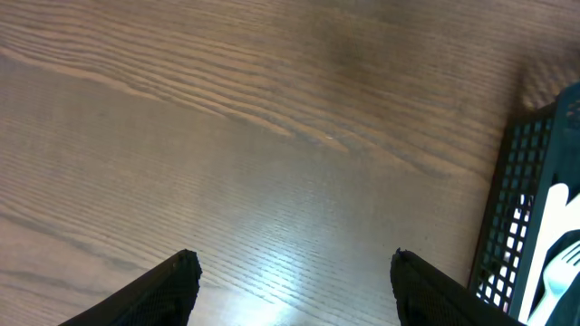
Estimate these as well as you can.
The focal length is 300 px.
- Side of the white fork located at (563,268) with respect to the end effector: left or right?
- right
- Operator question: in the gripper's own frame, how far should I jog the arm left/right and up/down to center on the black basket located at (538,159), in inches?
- 7.4 in right; 0.9 in down
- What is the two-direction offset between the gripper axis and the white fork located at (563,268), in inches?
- 10.1 in right; 5.5 in down
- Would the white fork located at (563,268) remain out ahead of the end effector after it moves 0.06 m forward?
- yep
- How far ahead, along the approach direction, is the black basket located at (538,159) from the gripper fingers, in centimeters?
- 12.9 cm
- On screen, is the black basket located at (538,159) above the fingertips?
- yep
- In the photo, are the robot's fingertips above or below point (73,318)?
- above
